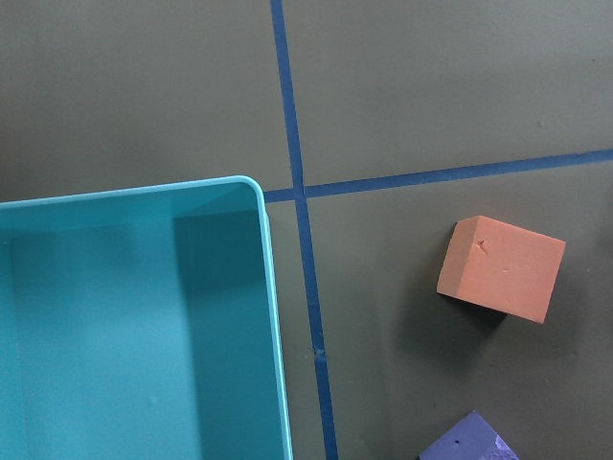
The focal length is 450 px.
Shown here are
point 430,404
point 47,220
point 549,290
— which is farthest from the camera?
point 430,404

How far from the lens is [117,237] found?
0.38 m

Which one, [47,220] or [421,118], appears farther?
[421,118]

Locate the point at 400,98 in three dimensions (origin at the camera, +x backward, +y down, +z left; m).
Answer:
(-0.379, -0.114, -0.080)

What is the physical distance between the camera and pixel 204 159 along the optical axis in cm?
38.1

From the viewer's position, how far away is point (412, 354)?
37.0 centimetres

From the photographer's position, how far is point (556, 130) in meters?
0.37

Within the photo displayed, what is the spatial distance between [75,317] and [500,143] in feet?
1.27

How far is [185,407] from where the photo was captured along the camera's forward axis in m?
0.37

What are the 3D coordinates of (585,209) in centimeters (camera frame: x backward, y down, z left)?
(-37.1, -1.9, -23.2)

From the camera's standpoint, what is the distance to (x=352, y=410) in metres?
0.37

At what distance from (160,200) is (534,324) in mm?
312

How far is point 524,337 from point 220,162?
29.3 cm

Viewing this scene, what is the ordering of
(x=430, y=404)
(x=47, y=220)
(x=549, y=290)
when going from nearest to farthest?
(x=549, y=290) → (x=47, y=220) → (x=430, y=404)

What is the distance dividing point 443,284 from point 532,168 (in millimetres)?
126

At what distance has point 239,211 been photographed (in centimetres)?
37.7

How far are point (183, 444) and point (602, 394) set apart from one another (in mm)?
349

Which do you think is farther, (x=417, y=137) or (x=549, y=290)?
(x=417, y=137)

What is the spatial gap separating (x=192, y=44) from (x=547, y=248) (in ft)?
1.07

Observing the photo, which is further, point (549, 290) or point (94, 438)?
point (94, 438)

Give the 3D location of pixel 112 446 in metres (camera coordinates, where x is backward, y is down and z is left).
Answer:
(-0.372, 0.179, 0.163)

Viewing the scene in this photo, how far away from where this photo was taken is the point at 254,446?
1.212 ft

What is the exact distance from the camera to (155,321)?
37.6 centimetres
